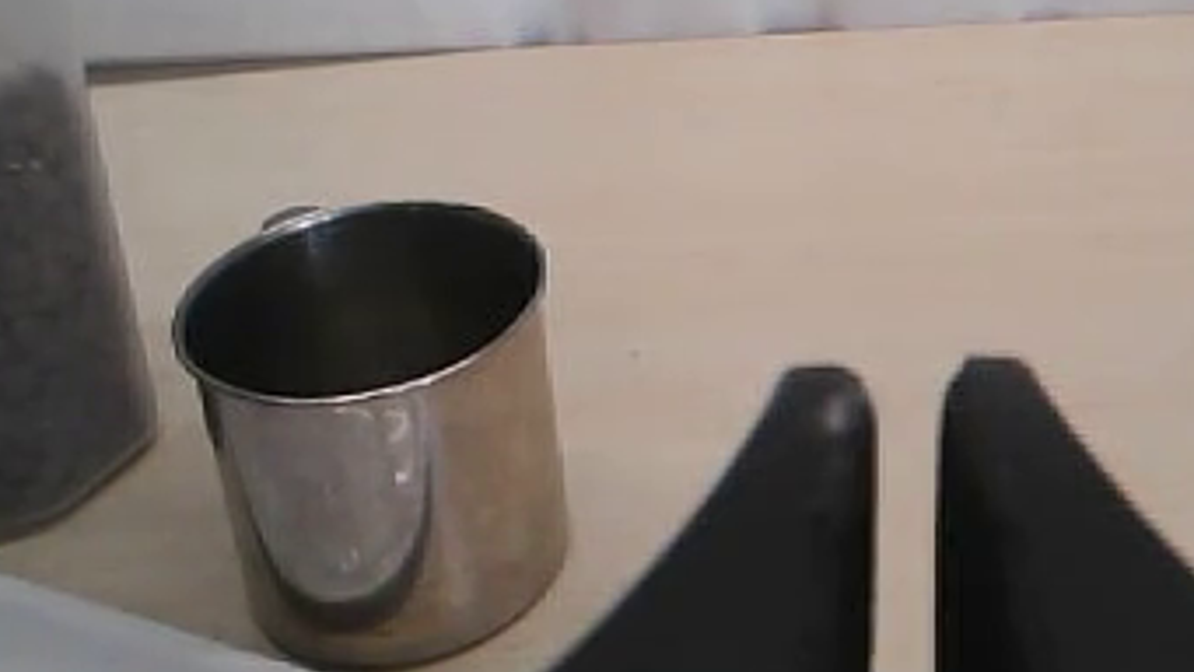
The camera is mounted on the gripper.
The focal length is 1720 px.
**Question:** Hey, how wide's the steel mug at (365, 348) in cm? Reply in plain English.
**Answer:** About 7.5 centimeters across.

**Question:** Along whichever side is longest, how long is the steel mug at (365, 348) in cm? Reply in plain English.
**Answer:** I'd guess 11.0 centimeters.

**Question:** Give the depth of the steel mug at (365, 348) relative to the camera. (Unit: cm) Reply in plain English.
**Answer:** 44.2 centimeters or so.

